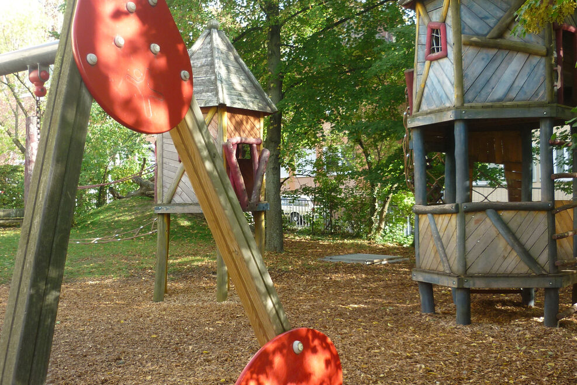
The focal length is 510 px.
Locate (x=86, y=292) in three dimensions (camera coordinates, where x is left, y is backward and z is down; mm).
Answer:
(3610, -9172, 1779)

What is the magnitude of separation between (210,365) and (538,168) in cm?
1773

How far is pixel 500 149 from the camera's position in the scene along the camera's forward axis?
757 cm

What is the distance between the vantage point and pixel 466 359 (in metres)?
4.99

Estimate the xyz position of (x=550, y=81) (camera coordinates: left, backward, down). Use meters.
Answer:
(-3.06, -6.00, -1.29)

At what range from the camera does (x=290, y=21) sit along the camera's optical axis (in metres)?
13.6

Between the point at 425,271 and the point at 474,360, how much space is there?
1.73 meters

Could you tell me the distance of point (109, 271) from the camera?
11.4 metres

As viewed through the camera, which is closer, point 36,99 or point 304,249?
point 36,99

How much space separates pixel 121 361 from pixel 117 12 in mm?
3881

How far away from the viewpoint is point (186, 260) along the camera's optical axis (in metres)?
12.5

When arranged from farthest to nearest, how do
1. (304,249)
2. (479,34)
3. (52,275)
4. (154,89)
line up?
(304,249) > (479,34) > (154,89) > (52,275)

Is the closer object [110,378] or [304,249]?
[110,378]

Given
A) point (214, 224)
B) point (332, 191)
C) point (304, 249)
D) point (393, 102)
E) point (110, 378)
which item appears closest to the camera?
point (214, 224)

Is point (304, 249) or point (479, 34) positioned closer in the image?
point (479, 34)

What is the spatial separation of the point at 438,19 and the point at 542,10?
6.37ft

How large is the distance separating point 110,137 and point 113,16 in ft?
60.9

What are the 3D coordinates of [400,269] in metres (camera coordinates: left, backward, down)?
(-2.40, -11.05, 1.65)

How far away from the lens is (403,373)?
182 inches

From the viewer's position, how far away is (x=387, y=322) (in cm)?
654

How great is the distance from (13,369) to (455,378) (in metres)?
3.77

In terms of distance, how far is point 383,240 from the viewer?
16.6 meters

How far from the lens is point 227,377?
14.9 feet
